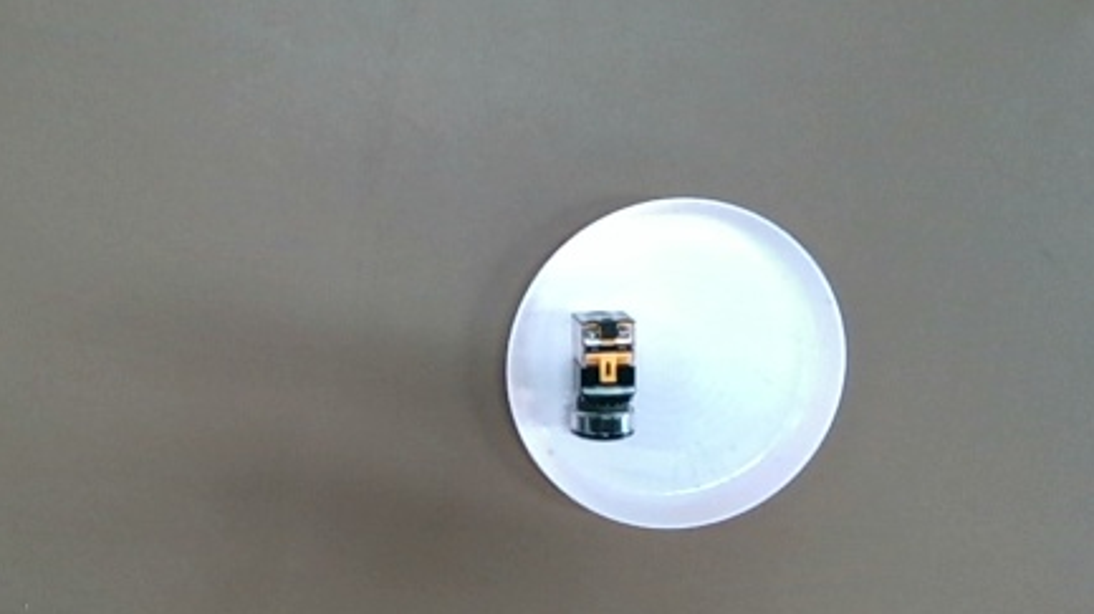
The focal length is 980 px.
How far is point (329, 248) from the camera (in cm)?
54.8
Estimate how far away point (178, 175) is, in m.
0.54
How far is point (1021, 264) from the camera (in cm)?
54.0
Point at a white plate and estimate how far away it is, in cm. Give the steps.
Location: (741, 334)
Opposite edges: (506, 363), (845, 363)
Size in pixels = 845 - 506 = 339 px
Real size ~ 18.8 cm
Distance from the camera = focal length * real size / size in pixels = 980 * 18.8 / 339 = 54.3 cm
